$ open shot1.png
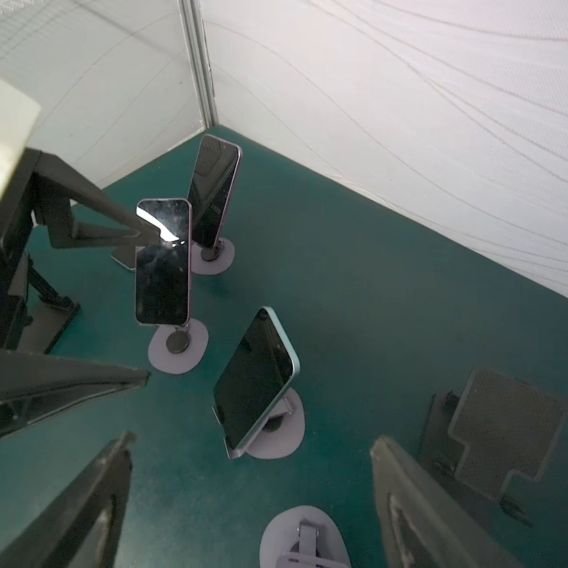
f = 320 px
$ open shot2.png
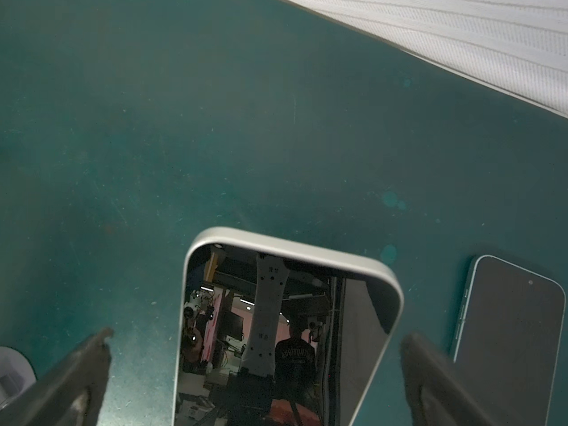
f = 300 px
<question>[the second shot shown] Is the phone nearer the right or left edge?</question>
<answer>right</answer>
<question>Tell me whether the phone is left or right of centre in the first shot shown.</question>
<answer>left</answer>
